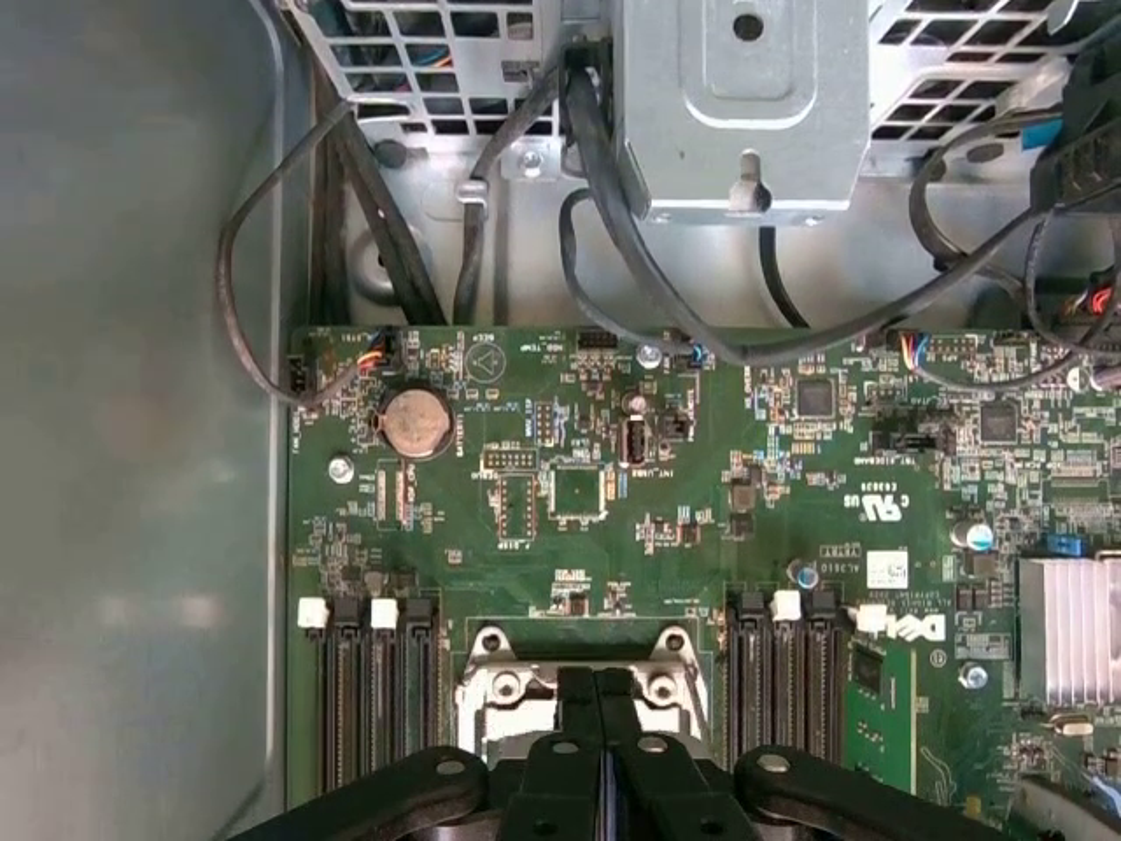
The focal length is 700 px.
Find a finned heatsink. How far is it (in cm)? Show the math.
Location: (1069, 631)
Edges: (1069, 559), (1069, 708)
Size in the image = 708 - 559 = 149 px
Actual size ≈ 4.4 cm
Depth = focal length · actual size / size in the image = 700 · 4.4 / 149 = 20.7 cm
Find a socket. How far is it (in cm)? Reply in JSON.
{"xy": [507, 687], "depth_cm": 20.5}
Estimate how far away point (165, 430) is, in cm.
15.0
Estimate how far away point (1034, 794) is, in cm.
18.3
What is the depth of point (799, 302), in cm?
22.8
